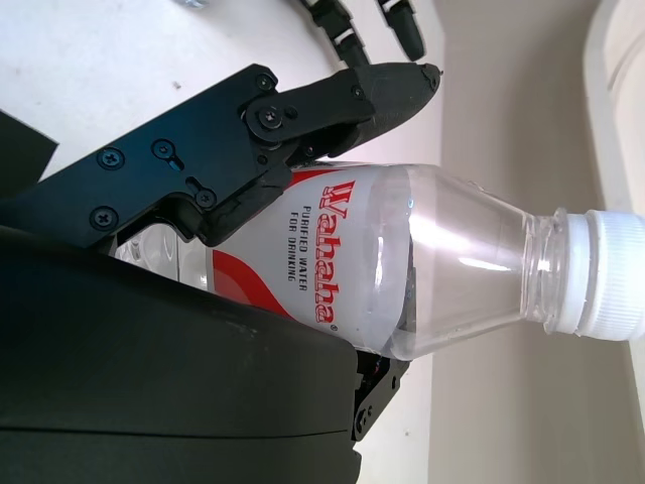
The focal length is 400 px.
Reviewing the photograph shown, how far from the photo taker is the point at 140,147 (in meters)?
0.07

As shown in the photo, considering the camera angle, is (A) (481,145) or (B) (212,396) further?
(A) (481,145)

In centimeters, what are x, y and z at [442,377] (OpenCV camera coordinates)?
(18.1, 21.8, 63.9)

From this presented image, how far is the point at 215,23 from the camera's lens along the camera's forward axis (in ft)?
0.91

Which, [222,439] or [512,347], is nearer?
[222,439]

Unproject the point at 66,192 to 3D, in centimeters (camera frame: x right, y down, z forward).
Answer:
(-4.3, -0.8, 6.4)

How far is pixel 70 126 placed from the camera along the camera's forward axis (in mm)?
190

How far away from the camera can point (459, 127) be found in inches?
30.74

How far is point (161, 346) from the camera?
0.185 feet

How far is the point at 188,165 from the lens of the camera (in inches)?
2.89

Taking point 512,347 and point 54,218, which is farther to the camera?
point 512,347

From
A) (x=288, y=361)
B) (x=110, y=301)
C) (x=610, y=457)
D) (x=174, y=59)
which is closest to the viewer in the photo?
(x=110, y=301)

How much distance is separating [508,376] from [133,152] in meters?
0.66

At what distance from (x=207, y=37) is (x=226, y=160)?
0.24m

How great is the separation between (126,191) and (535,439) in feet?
2.19

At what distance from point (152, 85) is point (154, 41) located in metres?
0.03

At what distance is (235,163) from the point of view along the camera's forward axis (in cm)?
7.8

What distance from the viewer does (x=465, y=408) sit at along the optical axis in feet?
2.02

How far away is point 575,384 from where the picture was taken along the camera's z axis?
56.6 centimetres

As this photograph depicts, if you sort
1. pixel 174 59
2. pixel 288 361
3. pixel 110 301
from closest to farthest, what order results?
pixel 110 301
pixel 288 361
pixel 174 59

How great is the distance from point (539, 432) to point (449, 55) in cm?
71.9

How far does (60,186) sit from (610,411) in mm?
658

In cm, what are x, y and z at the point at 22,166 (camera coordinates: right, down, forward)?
(-13.5, -3.3, 17.1)
